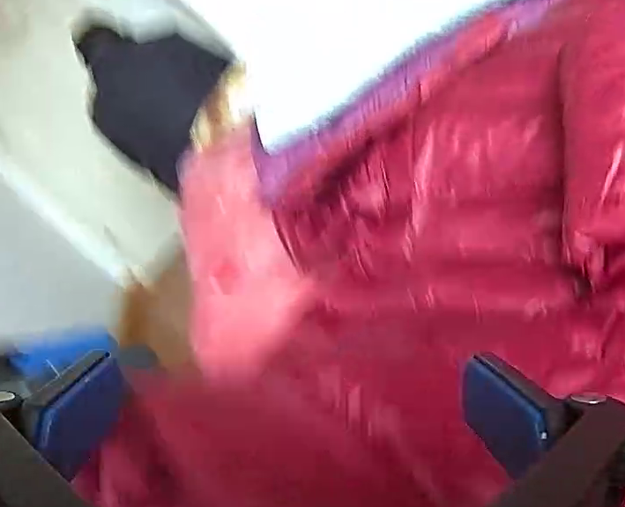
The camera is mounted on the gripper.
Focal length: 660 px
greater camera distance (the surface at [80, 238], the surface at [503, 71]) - The surface at [80, 238]
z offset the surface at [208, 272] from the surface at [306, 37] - 0.100 m
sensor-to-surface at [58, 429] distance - 0.099 m
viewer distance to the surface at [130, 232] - 3.012 m
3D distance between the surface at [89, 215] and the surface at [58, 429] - 3.028 m
